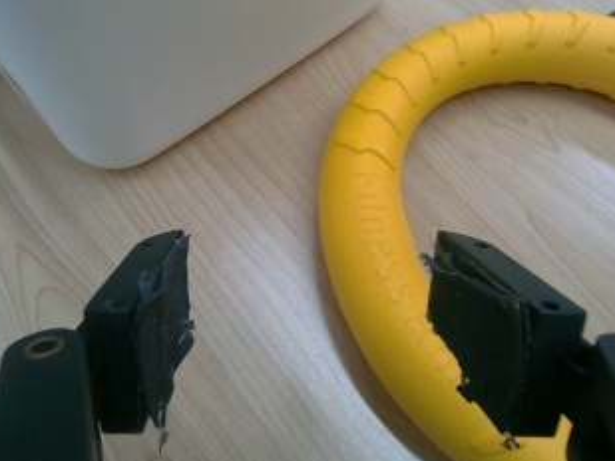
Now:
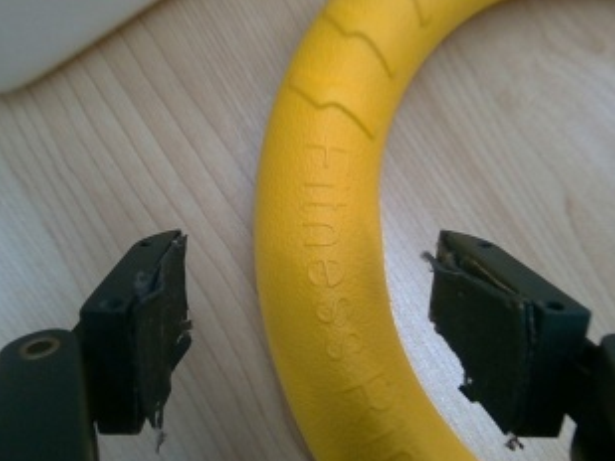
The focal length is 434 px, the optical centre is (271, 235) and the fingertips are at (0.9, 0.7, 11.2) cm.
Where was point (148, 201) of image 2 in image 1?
[234, 236]
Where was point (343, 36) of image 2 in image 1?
[366, 112]
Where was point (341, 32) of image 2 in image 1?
[364, 110]
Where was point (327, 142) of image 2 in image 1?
[367, 171]
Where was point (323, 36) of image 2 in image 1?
[353, 114]
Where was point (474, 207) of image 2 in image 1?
[467, 224]
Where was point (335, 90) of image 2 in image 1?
[367, 142]
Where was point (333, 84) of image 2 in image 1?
[365, 139]
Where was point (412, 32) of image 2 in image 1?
[407, 109]
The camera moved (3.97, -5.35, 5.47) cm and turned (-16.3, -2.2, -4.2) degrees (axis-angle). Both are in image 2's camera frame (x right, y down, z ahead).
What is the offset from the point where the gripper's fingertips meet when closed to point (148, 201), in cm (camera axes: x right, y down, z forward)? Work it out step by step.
In image 1: (234, 236)
Lens distortion: small
Without the rotation = (234, 236) rotated by (16.3, 2.2, 4.2) degrees = (254, 107)
Parallax in x = 254 - 148 = 106 px
Pixels from centre = 254 - 271 = -17 px
Depth = (focal length * move right - pixels from centre * move ahead) / parallax = (434 * 3.97 - (-17) * 5.47) / 106 = (1722.98 - (-92.99)) / 106 = 1815.97 / 106 = 17.1 cm
Right of the camera = (x - centre x) * depth / focal length = (148 - 271) * 17.1 / 434 = -4.8 cm
Down from the camera = (y - centre y) * depth / focal length = (201 - 235) * 17.1 / 434 = -1.3 cm
From the fingertips = (right, down, depth) - fingertips = (-4.8, -1.3, 17.1) - (0.9, 0.7, 11.2) = (-5.7, -2.0, 5.9) cm
Between the fingers? no
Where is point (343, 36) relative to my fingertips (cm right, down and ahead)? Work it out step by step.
In image 1: (366, 112)
Lens distortion: small
Without the rotation = (366, 112) rotated by (16.3, 2.2, 4.2) degrees = (413, -30)
Parallax in x = 413 - 343 = 70 px
Pixels from centre = 413 - 271 = 142 px
Depth = (focal length * move right - pixels from centre * move ahead) / parallax = (434 * 3.97 - 142 * 5.47) / 70 = (1722.98 - 776.74) / 70 = 946.24 / 70 = 13.5 cm
Right of the camera = (x - centre x) * depth / focal length = (343 - 271) * 13.5 / 434 = 2.2 cm
Down from the camera = (y - centre y) * depth / focal length = (36 - 235) * 13.5 / 434 = -6.2 cm
From the fingertips = (right, down, depth) - fingertips = (2.2, -6.2, 13.5) - (0.9, 0.7, 11.2) = (1.3, -6.9, 2.3) cm
Between the fingers? no
